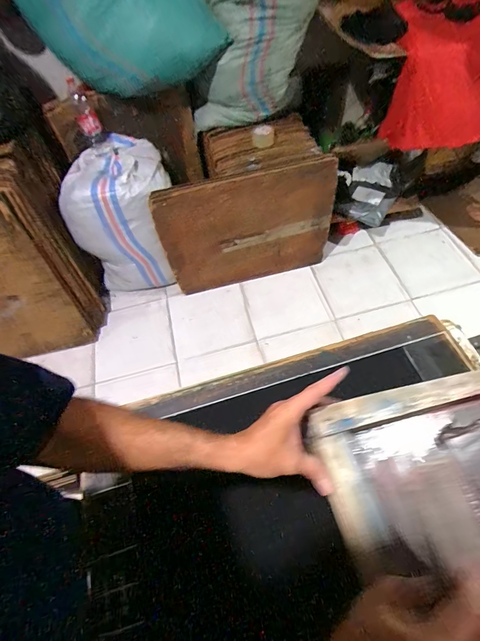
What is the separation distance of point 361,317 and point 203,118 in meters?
1.219

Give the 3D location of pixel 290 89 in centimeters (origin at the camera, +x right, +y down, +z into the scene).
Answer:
(23.4, -107.0, 150.9)

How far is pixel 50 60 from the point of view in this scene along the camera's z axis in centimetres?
135.8

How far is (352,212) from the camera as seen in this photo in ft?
5.918

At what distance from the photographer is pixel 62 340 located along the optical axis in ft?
5.318

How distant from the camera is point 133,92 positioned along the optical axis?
1478 mm

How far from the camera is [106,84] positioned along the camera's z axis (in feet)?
4.666

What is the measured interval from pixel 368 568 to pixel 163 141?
195.0cm

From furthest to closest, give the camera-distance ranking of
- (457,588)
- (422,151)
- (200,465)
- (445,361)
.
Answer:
(422,151)
(445,361)
(200,465)
(457,588)

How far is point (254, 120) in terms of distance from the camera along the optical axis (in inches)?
59.65

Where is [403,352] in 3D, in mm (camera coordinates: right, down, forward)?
(345, 67, 688)

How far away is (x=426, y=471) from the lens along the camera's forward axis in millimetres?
332

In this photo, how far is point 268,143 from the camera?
1484 millimetres

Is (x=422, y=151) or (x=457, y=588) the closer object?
(x=457, y=588)

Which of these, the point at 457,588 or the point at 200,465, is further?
the point at 200,465

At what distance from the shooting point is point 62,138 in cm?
147.5

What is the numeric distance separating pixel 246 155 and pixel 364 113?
0.758 metres

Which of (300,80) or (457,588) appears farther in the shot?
(300,80)

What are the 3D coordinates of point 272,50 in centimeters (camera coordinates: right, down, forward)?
(13.2, -108.0, 130.4)

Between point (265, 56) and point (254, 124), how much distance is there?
10.34 inches

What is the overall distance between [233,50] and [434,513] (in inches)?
62.41

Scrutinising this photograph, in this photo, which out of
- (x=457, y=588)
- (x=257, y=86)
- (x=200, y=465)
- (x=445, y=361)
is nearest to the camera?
(x=457, y=588)

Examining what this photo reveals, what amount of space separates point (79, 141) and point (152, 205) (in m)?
0.557
